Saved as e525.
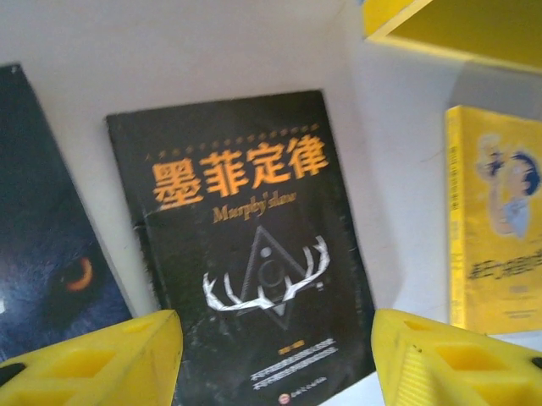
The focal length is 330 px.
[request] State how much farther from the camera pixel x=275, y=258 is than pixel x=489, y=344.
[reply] Approx. 15.0 centimetres
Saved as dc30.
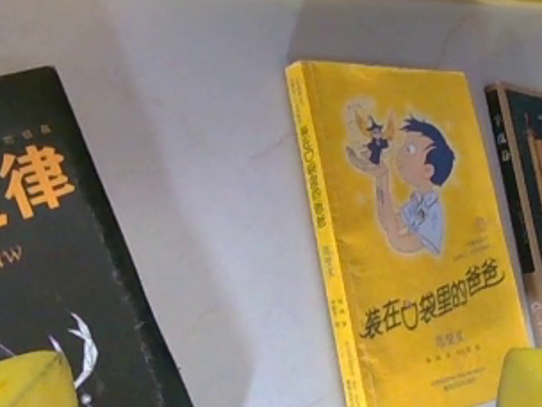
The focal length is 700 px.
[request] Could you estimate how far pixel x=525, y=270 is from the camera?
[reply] Approx. 50.7 centimetres
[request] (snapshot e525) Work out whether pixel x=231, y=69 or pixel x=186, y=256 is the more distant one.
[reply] Pixel x=231, y=69
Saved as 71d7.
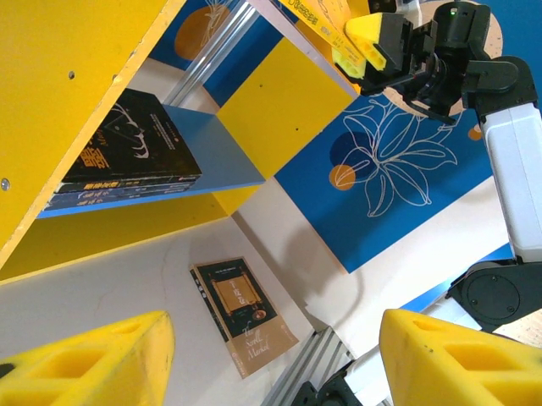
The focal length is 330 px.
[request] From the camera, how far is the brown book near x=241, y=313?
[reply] Approx. 60.4 centimetres
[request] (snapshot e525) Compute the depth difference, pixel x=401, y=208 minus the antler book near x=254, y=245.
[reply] Approx. 7.3 centimetres
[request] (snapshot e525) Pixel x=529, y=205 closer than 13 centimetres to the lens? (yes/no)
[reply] No
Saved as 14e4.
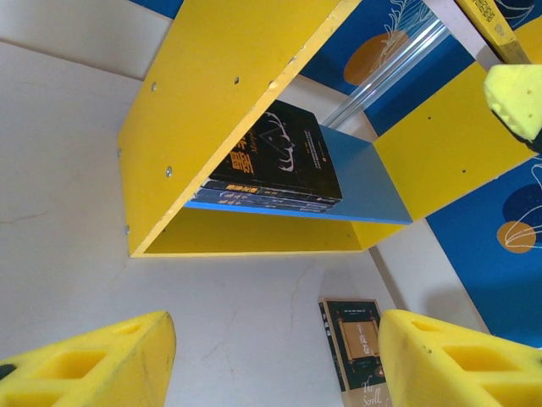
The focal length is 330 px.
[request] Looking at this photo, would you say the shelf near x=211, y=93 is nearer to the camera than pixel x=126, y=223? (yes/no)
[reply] Yes
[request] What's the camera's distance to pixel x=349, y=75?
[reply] Approx. 79.9 centimetres
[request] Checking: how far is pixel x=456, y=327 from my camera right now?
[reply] Approx. 7.7 centimetres
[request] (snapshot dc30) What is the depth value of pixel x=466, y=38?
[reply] Approx. 54.1 centimetres
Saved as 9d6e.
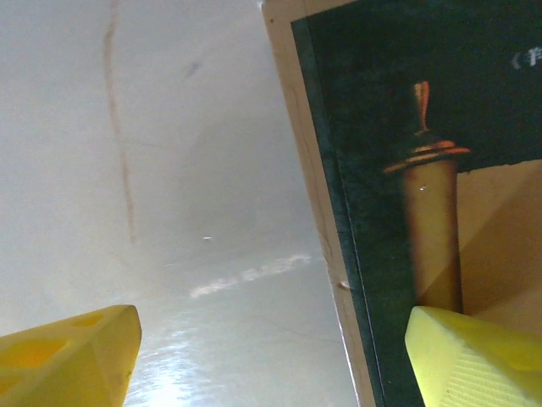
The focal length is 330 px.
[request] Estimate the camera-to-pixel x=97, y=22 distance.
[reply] Approx. 8.4 centimetres
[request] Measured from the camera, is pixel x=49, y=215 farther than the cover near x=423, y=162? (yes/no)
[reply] Yes
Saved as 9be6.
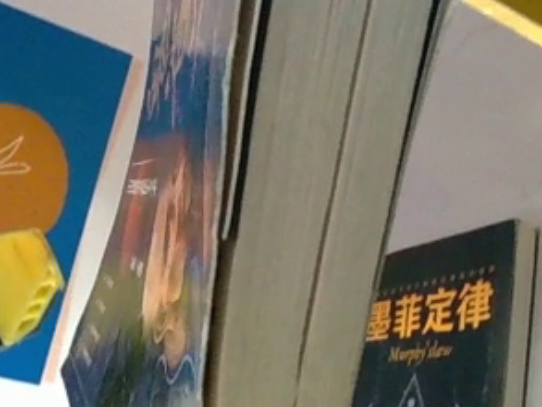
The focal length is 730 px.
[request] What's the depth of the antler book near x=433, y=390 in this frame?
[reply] Approx. 41.3 centimetres
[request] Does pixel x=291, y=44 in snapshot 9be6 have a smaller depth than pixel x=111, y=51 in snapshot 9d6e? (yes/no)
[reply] Yes
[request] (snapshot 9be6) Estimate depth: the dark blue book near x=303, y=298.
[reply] Approx. 6.2 centimetres
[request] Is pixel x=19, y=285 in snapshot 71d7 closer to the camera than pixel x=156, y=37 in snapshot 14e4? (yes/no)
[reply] Yes
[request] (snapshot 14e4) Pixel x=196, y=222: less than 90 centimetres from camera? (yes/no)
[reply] Yes
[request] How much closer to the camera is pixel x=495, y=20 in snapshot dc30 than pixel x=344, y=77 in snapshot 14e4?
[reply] 22.6 centimetres
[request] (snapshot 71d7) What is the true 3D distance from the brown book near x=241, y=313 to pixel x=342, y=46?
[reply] Approx. 46.4 centimetres
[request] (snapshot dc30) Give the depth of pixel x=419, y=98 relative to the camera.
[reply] Approx. 45.3 centimetres
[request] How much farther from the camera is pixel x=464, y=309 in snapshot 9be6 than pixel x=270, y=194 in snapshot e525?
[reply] 19.1 centimetres
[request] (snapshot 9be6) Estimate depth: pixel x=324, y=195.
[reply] Approx. 6.1 centimetres
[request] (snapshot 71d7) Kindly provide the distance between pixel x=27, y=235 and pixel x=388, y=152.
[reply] Approx. 66.6 centimetres
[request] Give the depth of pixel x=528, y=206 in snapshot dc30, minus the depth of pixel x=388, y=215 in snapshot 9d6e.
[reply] 43.3 centimetres
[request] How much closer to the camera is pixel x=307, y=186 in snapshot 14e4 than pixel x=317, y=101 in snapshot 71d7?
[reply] 26.5 centimetres
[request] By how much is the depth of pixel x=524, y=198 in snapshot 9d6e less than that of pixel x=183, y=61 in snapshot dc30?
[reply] 29.2 centimetres
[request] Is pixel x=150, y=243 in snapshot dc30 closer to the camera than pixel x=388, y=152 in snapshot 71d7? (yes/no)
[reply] Yes
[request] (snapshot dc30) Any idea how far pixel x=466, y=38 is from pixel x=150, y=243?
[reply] Approx. 33.0 centimetres
